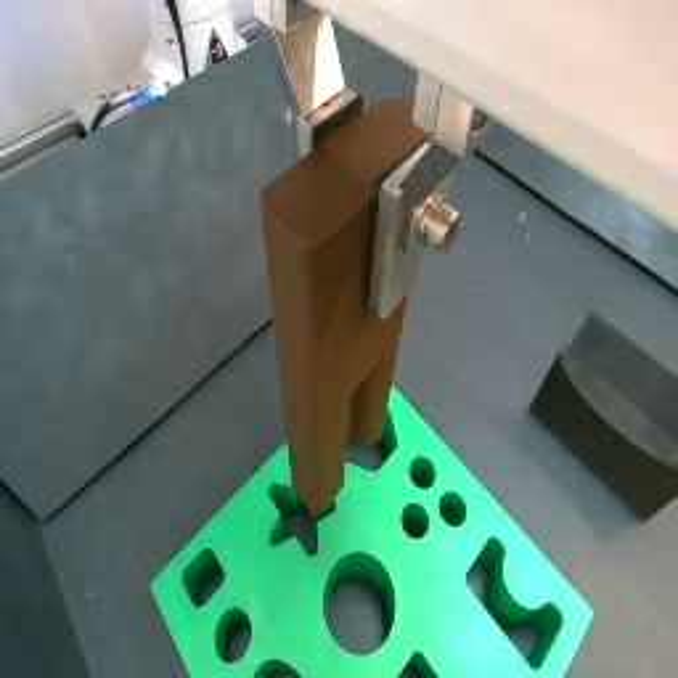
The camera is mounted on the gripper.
(1) What depth would a depth sensor at the camera report for the holed board at x=491, y=629?
Solution: 0.288 metres
(2) Can you tell how far the surface at x=560, y=377 is from the camera?
Solution: 0.371 metres
(3) Find the real distance, not the image one, between the holed board at x=491, y=629 and the surface at x=650, y=327.
Solution: 0.348 metres
(4) How much distance separates the camera from the surface at x=104, y=83?
Solution: 0.751 metres
(5) Next, the distance between the surface at x=353, y=117 and the surface at x=560, y=377.
Solution: 0.319 metres
